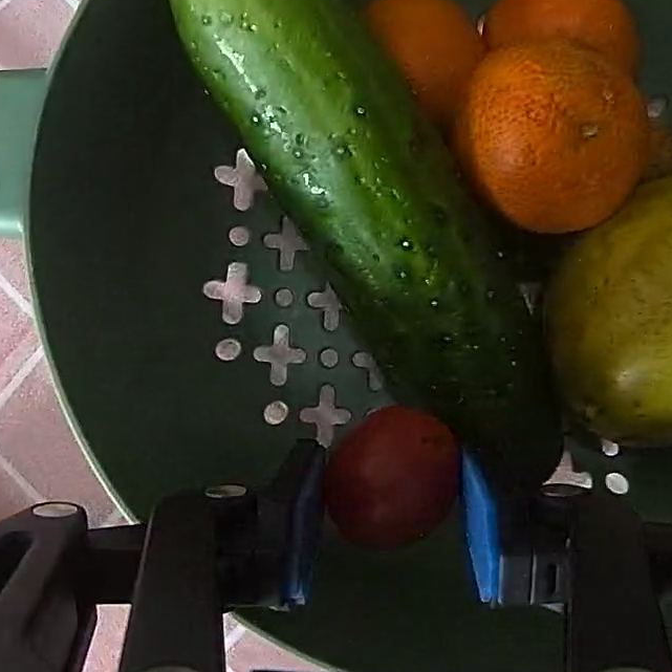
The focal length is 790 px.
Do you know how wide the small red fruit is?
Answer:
0.030 metres.
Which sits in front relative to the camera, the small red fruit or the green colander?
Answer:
The small red fruit.
